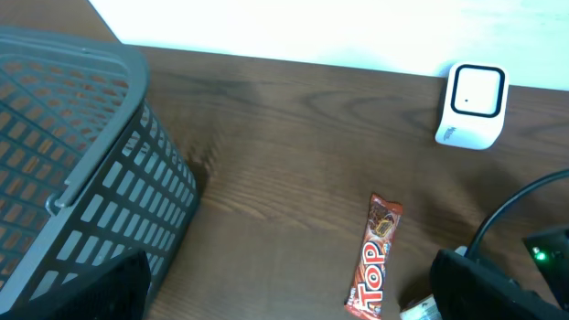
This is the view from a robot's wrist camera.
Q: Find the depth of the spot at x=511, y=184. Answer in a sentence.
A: The camera is separated from the spot at x=511, y=184 by 467 millimeters.
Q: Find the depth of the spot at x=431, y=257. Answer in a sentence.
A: The camera is separated from the spot at x=431, y=257 by 436 millimeters.
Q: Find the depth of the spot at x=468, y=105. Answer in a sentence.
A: The camera is separated from the spot at x=468, y=105 by 466 millimeters.
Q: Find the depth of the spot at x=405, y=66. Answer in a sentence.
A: The camera is separated from the spot at x=405, y=66 by 584 millimeters.
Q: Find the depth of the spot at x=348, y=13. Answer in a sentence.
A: The camera is separated from the spot at x=348, y=13 by 522 millimeters.
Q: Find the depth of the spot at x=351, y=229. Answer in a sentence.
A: The camera is separated from the spot at x=351, y=229 by 470 millimeters.
